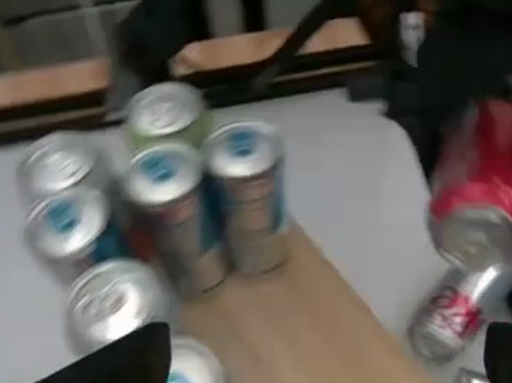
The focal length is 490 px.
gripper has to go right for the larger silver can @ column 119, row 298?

no

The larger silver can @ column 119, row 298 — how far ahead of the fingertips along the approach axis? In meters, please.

~0.152 m

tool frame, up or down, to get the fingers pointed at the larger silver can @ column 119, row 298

down

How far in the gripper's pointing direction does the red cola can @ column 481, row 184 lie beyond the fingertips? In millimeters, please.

~201 mm

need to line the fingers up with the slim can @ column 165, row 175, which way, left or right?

left

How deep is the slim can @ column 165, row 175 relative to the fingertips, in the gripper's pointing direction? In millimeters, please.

~208 mm

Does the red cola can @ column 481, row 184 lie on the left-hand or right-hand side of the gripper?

right

